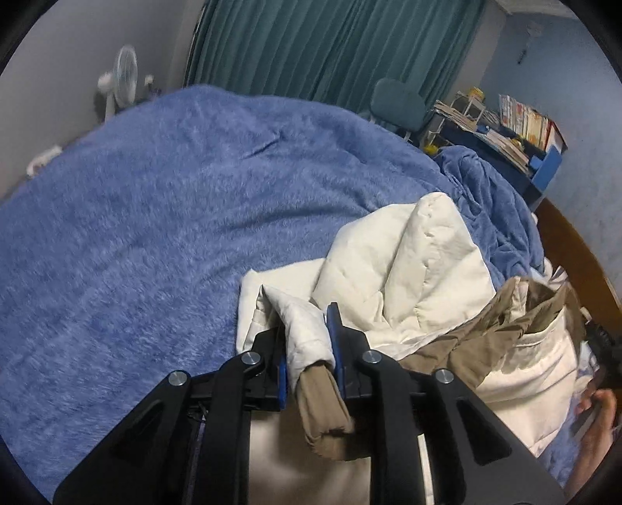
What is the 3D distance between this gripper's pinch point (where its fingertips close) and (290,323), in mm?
36

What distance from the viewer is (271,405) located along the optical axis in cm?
6.6

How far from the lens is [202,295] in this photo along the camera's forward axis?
221 millimetres

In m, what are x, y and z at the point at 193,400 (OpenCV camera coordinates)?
(-0.037, 0.048, 0.061)

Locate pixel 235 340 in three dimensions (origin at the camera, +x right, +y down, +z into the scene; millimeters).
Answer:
(-68, 80, 205)

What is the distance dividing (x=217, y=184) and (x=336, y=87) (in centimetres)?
192.2

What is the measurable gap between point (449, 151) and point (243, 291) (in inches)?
35.16

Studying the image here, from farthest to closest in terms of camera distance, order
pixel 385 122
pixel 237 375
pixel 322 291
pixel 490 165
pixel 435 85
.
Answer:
pixel 435 85, pixel 385 122, pixel 490 165, pixel 322 291, pixel 237 375

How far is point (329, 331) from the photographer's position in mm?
98

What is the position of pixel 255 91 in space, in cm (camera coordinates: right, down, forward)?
(-46.2, -143.0, 171.6)

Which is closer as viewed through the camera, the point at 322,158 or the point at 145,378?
the point at 145,378

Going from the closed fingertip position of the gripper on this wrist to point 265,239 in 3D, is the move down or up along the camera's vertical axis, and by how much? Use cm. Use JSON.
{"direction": "up", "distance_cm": 5.4}

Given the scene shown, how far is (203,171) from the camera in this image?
0.306 meters

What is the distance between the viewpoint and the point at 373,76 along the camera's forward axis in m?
1.563

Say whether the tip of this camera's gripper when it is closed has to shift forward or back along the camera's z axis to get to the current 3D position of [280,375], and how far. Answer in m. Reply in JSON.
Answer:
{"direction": "back", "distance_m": 0.055}

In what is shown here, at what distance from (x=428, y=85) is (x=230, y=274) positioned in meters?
2.285

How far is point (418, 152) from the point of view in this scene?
2.377ft

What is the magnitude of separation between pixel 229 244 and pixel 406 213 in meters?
0.230

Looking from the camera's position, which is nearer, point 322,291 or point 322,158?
point 322,291

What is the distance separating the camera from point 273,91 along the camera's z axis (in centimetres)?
172.6

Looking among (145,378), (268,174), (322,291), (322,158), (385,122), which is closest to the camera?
(145,378)

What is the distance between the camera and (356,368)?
0.076 m

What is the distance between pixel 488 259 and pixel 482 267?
388 mm

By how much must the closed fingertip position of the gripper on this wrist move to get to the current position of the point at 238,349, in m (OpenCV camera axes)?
(-0.060, 0.047, 0.058)

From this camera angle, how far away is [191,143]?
0.417 metres

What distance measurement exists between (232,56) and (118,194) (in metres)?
2.060

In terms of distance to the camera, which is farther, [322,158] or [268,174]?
[322,158]
